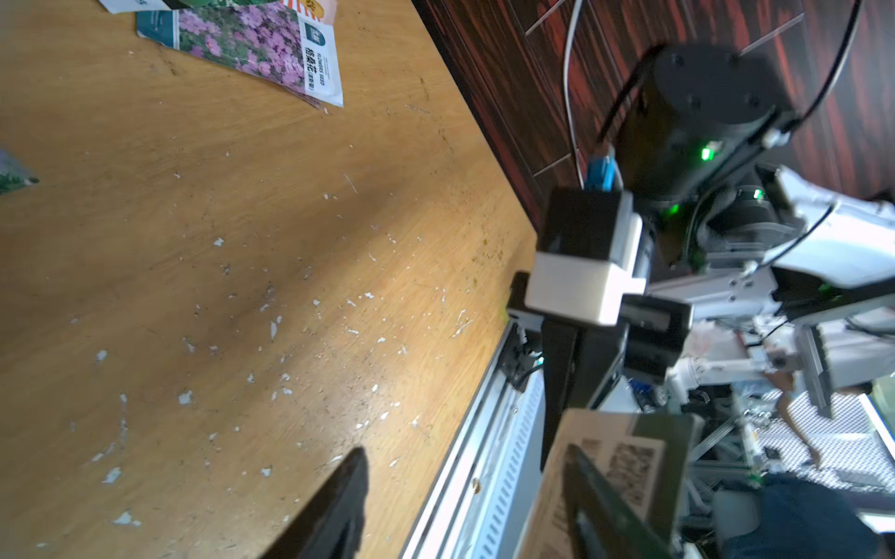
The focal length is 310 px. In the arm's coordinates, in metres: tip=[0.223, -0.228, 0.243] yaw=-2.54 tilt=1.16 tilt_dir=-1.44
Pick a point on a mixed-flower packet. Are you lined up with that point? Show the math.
Mixed-flower packet: pixel (275, 41)
Where the gripper would land if lowered straight down: (236, 461)
Offset right in the picture ~ -0.081 m, after correcting for the viewing angle (in raw pixels, the point is right of the landing spot)
Offset up in the picture ~ 0.382 m
Picture right, in the arm's axes = (cos(yaw), sin(yaw)) = (cos(-2.54), sin(-2.54)) = (-0.824, -0.566)
Picture up, in the arm's axes = (-sin(yaw), cos(yaw)) = (0.566, -0.824)
Move = offset right * picture right + offset up * picture up = -0.081 * (-0.824, -0.566) + 0.382 * (0.566, -0.824) = (0.283, -0.269) m
Target = tip + move = (0.223, -0.228) + (0.283, -0.269) = (0.506, -0.497) m
Distance to move = sqrt(0.283**2 + (-0.269)**2) = 0.390 m
Lined up (within 0.02 m)? 0.390 >= 0.02, so no
